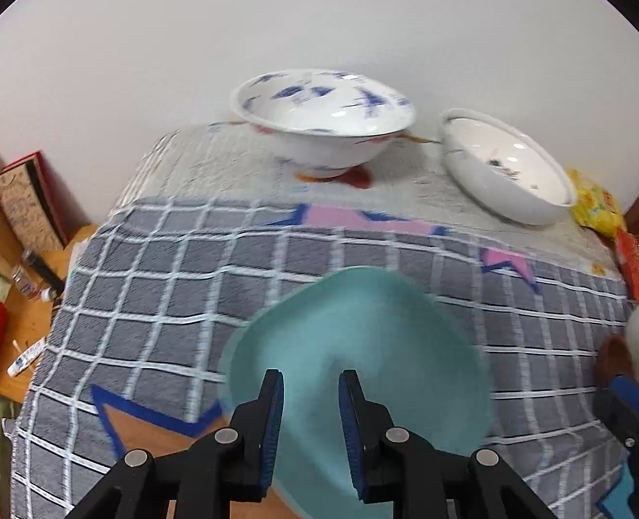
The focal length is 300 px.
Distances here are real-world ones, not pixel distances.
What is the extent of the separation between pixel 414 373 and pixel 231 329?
12.1cm

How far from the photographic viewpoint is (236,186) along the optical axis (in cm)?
28.9

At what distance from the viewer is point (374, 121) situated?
32.3 centimetres

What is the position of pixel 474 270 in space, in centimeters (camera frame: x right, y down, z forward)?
(13.8, 0.6, 24.1)

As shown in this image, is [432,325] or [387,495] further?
[432,325]

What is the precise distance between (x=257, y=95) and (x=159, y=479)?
0.34m

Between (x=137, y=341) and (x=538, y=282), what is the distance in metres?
0.36

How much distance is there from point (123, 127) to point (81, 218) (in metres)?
0.26

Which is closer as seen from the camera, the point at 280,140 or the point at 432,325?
the point at 432,325

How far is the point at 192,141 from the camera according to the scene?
344mm

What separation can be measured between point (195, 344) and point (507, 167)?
443 millimetres

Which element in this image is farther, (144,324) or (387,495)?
(144,324)

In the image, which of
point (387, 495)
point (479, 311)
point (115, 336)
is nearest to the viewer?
point (387, 495)

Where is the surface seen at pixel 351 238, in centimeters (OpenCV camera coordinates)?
(2.6, -1.7, 23.8)

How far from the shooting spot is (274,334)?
0.17m

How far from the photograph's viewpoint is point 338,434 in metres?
0.15

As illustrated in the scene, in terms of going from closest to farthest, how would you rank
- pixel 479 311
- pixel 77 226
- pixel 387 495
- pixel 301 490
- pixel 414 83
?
pixel 387 495 < pixel 301 490 < pixel 479 311 < pixel 414 83 < pixel 77 226

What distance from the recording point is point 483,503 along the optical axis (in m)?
0.04

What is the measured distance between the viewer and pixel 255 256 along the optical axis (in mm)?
220

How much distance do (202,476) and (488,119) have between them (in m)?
0.48

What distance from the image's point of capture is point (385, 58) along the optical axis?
0.32 meters

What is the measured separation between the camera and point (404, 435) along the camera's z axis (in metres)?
0.07

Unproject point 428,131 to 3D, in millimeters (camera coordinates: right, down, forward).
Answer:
(159, -192, 393)
